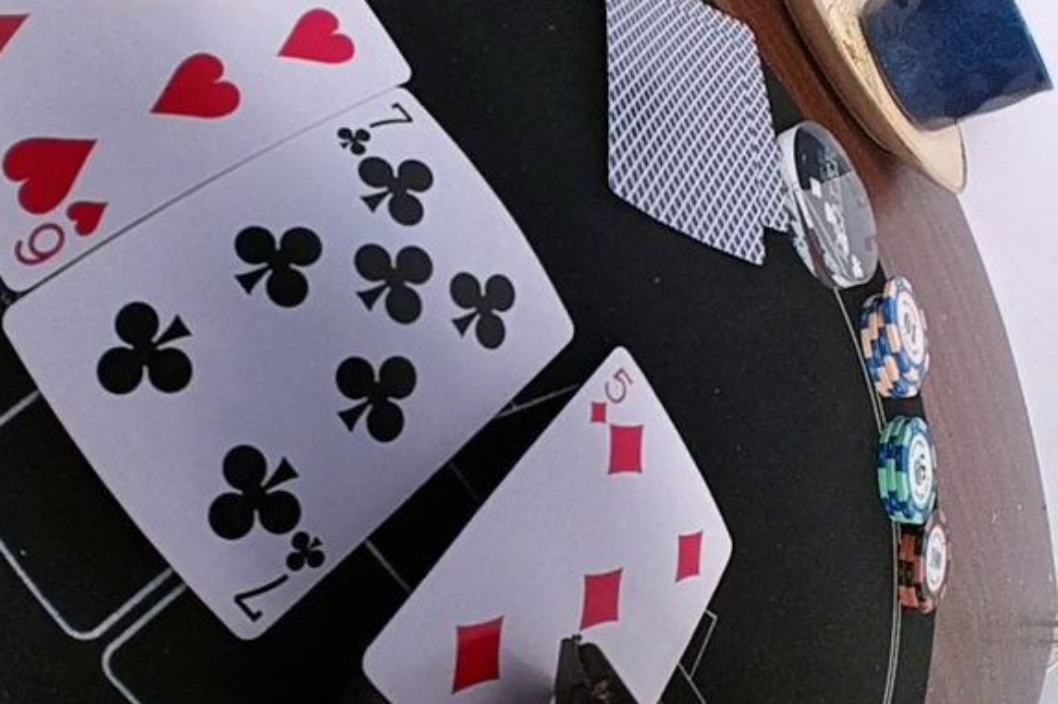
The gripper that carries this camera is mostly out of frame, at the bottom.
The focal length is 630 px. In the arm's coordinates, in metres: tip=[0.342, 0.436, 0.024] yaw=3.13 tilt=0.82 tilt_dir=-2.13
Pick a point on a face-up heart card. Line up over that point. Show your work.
Face-up heart card: pixel (102, 72)
Spot straight below the gripper: (483, 671)
Gap right in the picture ≈ -0.070 m
Gap up in the picture ≈ 0.096 m
Picture right, in the arm's axes = (cos(yaw), sin(yaw)) = (cos(3.13), sin(3.13)) = (-1.000, 0.012)
Picture up, in the arm's axes = (-sin(yaw), cos(yaw)) = (-0.012, -1.000)
Move = gap right * picture right + gap up * picture up = -0.070 * (-1.000, 0.012) + 0.096 * (-0.012, -1.000) = (0.069, -0.097) m
Target = tip + move = (0.342, 0.436) + (0.069, -0.097) = (0.411, 0.339) m
Distance to move = sqrt(0.069^2 + (-0.097)^2) = 0.119 m
Lined up before moving (within 0.02 m)? 0.119 >= 0.02, so no
